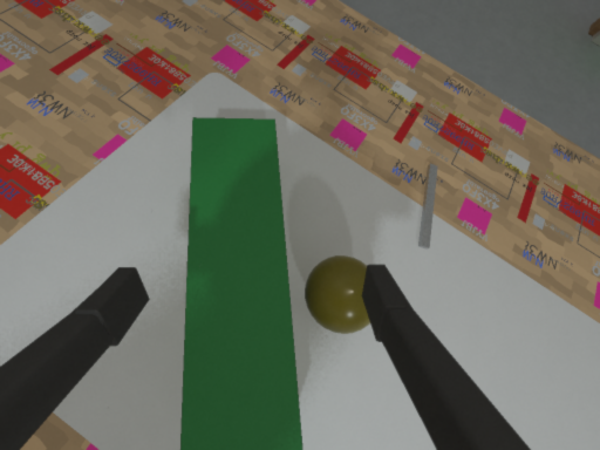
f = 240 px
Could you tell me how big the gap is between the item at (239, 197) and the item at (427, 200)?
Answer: Approx. 135mm
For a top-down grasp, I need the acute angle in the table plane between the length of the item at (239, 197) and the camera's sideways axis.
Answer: Approx. 84 degrees
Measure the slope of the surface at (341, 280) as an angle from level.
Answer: Approx. 23 degrees
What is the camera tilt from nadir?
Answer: Approx. 20 degrees
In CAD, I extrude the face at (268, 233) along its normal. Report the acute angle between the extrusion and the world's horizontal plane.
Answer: Approx. 90 degrees
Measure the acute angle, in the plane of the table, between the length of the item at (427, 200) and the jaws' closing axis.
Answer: Approx. 73 degrees
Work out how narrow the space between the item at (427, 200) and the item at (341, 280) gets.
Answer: Approx. 74mm
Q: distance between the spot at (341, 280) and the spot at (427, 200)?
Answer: Approx. 149mm
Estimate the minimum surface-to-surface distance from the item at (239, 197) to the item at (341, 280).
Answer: Approx. 14mm
